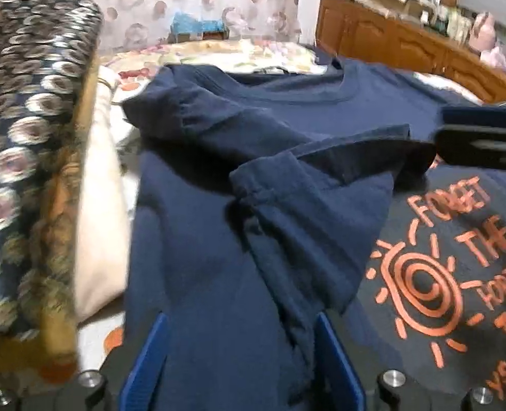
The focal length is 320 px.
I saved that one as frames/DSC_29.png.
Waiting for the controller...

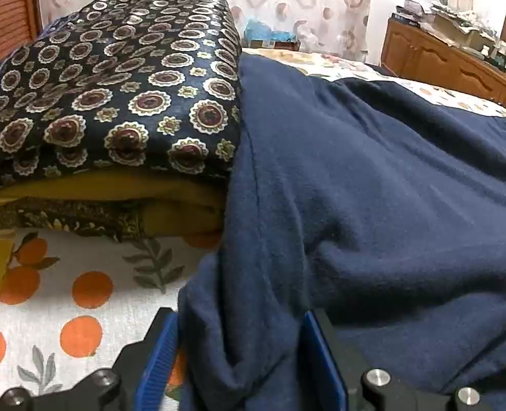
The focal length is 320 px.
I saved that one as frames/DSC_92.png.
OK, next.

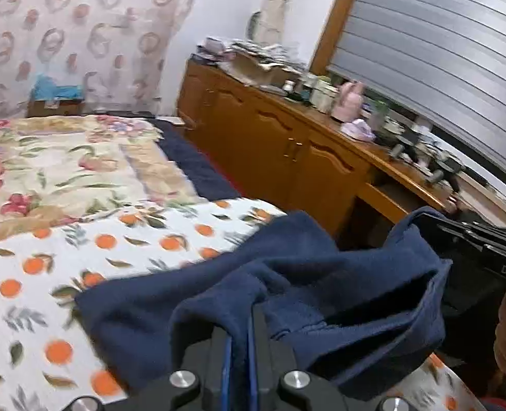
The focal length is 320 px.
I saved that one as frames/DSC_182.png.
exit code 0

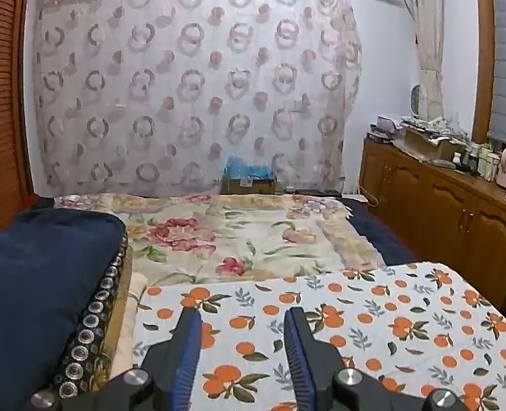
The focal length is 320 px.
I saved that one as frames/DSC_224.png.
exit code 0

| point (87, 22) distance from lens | 1.633 meters |
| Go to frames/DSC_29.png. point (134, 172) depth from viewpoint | 0.191 meters |
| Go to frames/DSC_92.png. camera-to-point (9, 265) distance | 0.128 meters |
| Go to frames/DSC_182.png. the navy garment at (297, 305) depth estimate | 0.135 meters |
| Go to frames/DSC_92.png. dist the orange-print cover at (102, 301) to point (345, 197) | 0.116 meters |
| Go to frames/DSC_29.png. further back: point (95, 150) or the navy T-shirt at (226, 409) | Point (95, 150) |
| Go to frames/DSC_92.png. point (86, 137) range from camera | 0.099 meters |
